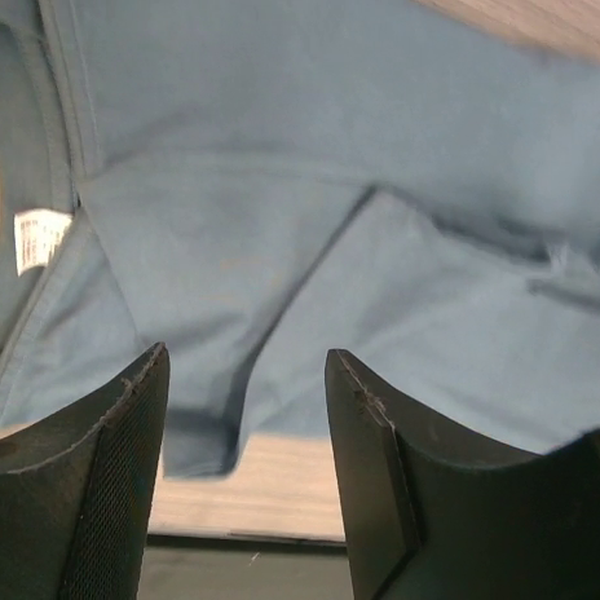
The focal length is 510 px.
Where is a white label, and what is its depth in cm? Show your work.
Pixel: (42, 228)
Endpoints: (42, 208), (45, 264)
Apparent size = sqrt((45 - 42)**2 + (264 - 208)**2) = 56 px
Physical size ~ 2.6 cm
Depth = focal length * physical size / apparent size = 510 * 2.6 / 56 = 23.7 cm
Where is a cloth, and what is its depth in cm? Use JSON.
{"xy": [303, 167], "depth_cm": 23.2}
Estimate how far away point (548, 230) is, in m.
0.28
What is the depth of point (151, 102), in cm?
20.6
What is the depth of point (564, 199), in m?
0.27
